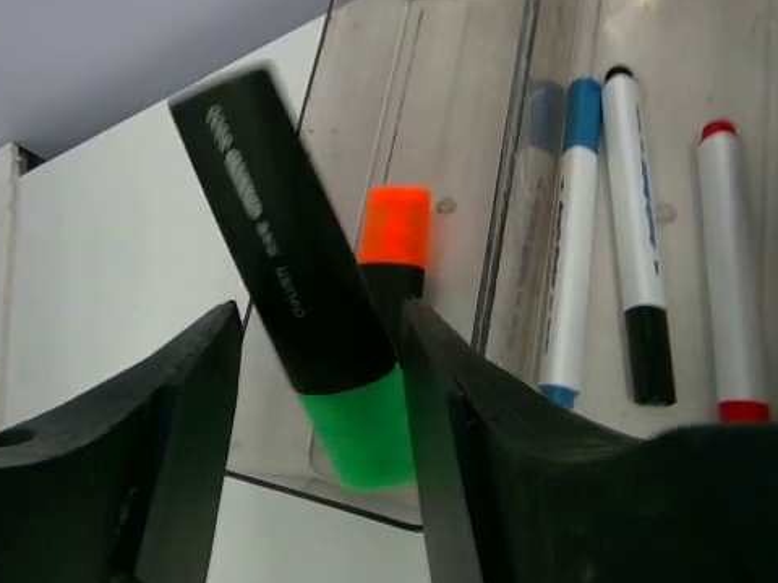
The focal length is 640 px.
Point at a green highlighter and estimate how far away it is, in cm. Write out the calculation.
Pixel: (263, 187)
Edge pixels: (259, 307), (356, 262)
Span in pixels = sqrt((356 - 259)^2 + (307 - 262)^2) = 107 px
True span: about 2.2 cm
Distance = focal length * true span / span in pixels = 640 * 2.2 / 107 = 13.2 cm
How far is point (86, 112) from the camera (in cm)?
40.0
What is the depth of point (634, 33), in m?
0.250
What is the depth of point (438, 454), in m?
0.099
